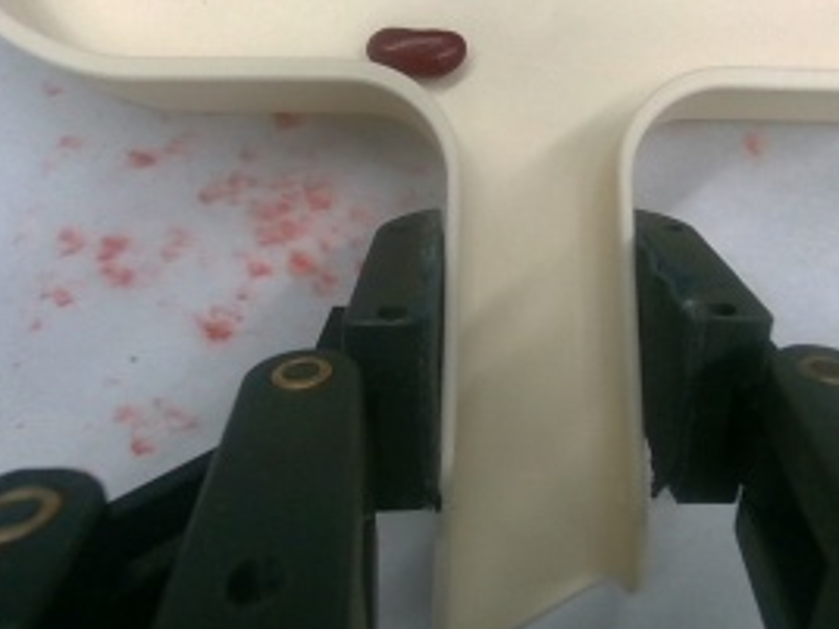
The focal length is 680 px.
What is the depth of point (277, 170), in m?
0.112
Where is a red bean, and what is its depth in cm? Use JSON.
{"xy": [424, 54], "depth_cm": 10.2}
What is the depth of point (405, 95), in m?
0.090
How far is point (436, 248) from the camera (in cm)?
8.9
